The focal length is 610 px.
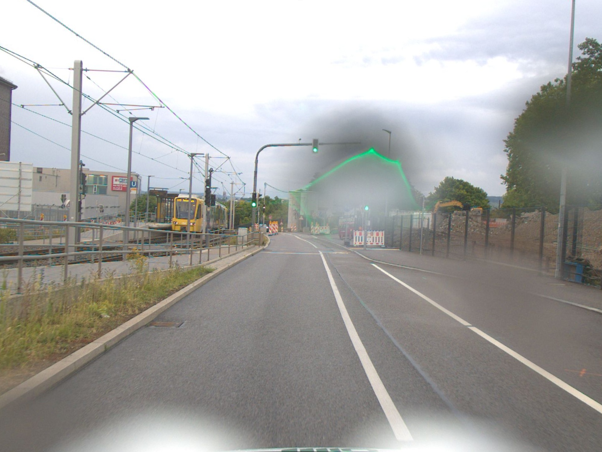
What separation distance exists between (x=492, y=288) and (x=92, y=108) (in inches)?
666

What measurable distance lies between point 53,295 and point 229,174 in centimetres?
4928

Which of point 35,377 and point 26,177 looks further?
point 26,177

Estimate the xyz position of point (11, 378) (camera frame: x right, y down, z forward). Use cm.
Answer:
(-255, 128, 535)

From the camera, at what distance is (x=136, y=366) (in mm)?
6468

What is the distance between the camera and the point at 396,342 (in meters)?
7.87

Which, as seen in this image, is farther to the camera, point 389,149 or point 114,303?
point 389,149

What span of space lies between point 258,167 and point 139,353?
3445 cm

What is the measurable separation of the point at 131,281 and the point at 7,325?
451cm

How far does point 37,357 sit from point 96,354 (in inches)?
26.6

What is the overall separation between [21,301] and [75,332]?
739 mm

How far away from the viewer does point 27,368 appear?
18.8 feet

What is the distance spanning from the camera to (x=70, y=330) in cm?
725

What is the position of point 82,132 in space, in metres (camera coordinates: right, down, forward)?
(-8.77, -3.58, 24.37)

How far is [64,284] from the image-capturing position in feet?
29.0

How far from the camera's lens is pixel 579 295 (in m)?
13.7

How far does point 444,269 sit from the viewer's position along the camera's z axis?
19.9 m

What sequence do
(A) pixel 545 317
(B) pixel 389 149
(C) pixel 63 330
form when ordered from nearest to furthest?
(C) pixel 63 330 < (A) pixel 545 317 < (B) pixel 389 149

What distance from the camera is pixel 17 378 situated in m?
5.36

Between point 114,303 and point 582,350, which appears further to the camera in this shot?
point 114,303

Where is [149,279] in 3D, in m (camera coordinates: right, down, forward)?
(-3.05, 1.03, 12.20)

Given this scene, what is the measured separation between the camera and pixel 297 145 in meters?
41.4

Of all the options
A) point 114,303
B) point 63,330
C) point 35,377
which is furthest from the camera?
point 114,303
